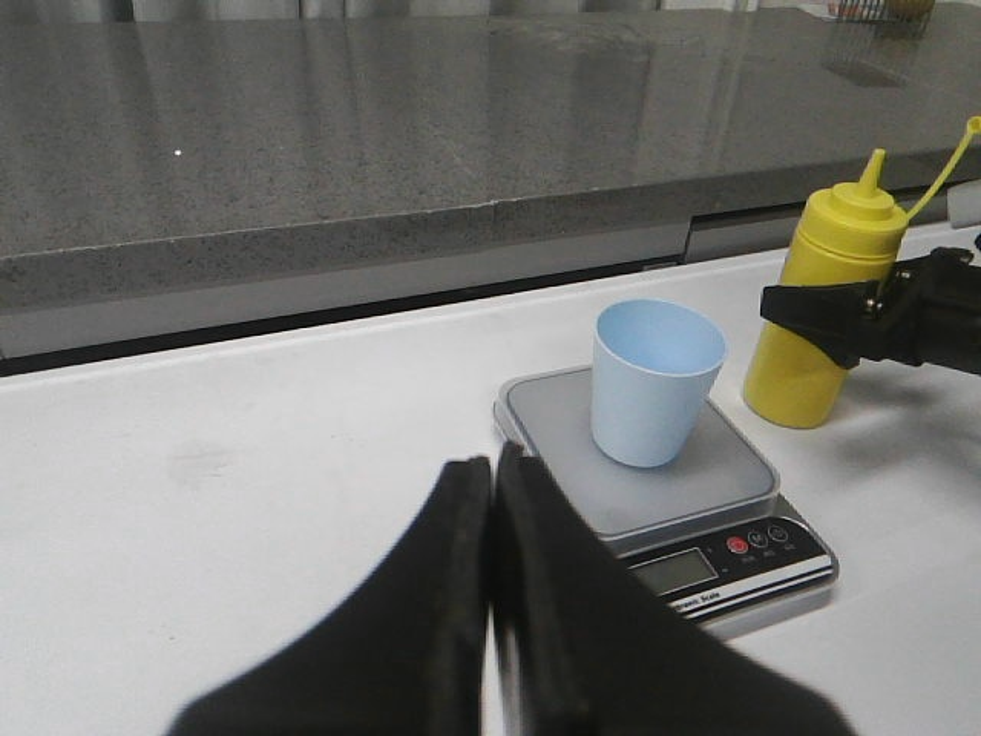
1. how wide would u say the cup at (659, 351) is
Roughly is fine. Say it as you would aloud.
sixty-six millimetres
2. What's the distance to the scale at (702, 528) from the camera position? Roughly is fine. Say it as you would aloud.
four hundred forty-one millimetres
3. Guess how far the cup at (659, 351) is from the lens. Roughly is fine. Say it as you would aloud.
four hundred fifty-nine millimetres
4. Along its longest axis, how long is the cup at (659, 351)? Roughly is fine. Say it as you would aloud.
one hundred millimetres
